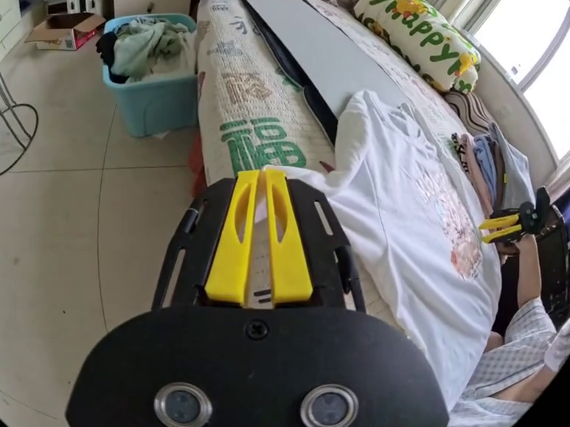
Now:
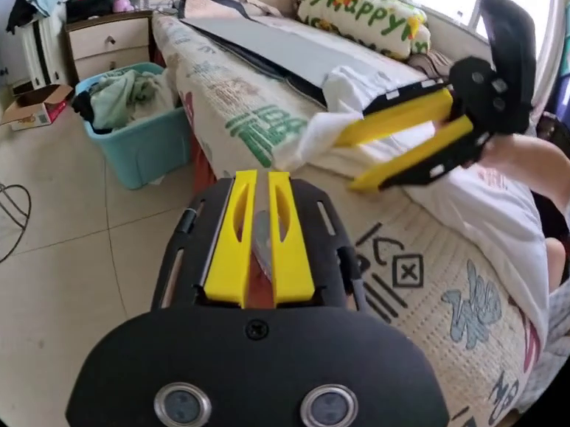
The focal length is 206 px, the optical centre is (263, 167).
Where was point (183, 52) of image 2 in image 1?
[215, 23]
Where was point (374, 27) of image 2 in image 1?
[425, 49]
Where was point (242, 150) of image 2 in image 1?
[226, 160]
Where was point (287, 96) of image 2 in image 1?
[295, 110]
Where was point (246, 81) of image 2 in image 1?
[261, 80]
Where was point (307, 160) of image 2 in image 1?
hidden
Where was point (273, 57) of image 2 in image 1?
[301, 57]
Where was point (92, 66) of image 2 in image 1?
[130, 2]
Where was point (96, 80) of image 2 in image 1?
[128, 21]
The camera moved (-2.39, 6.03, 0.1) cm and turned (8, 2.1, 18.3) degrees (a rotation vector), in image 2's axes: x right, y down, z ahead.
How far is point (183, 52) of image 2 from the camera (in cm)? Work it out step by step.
Match in image 1: (215, 23)
Lens distortion: too large to triangulate
Depth ≈ 46.4 cm
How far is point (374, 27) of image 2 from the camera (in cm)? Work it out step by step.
Match in image 1: (425, 49)
Lens distortion: too large to triangulate
Depth ≈ 111.8 cm
